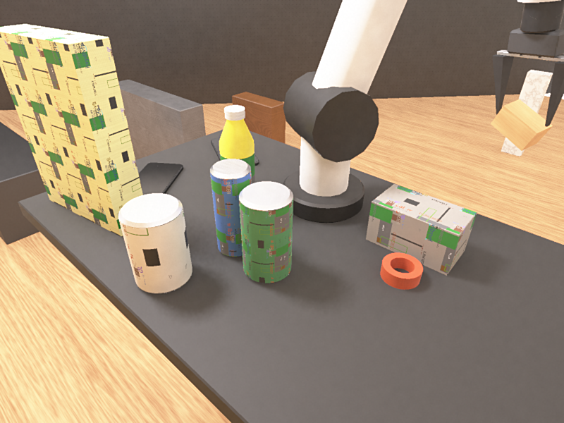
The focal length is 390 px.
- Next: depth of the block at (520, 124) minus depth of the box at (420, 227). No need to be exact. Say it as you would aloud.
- twenty-two centimetres
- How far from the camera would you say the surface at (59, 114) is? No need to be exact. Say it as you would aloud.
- fifty-three centimetres
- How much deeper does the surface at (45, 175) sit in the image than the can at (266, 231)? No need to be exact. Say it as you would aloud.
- nineteen centimetres
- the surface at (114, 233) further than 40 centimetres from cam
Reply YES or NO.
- YES
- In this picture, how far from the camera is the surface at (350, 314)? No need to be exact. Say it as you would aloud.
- forty-seven centimetres
